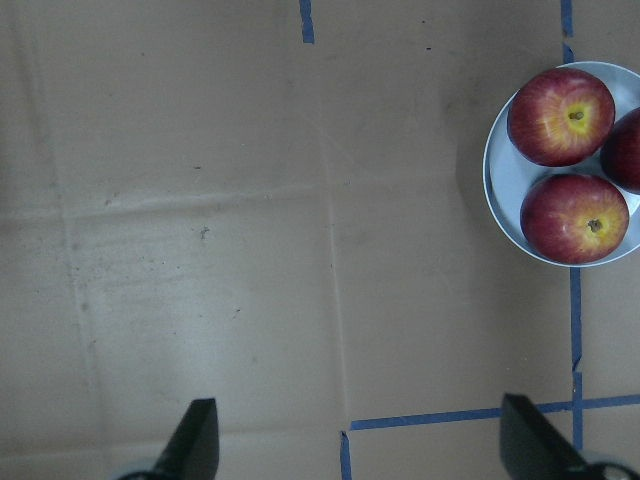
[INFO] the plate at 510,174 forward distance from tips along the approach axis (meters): 0.278
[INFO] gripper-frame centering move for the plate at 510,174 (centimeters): right 16.2, up 9.4
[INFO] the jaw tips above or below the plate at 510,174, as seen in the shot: below
